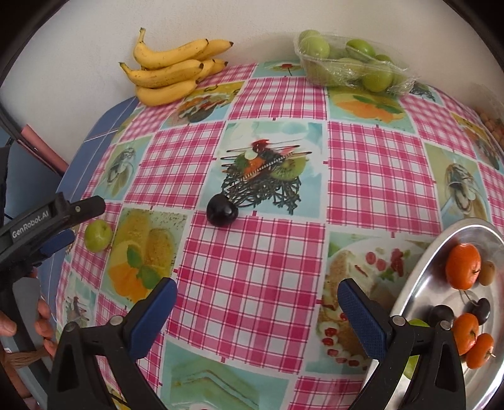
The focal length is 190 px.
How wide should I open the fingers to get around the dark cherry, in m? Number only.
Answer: 0.027
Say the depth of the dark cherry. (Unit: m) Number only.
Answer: 0.157
